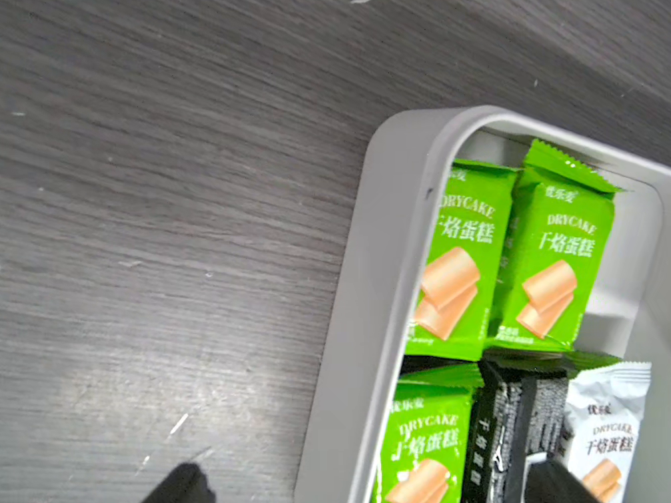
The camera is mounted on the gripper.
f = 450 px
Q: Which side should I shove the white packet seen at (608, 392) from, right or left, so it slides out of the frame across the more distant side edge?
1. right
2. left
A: 1
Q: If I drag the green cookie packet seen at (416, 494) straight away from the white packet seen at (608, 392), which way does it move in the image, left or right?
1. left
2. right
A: 1
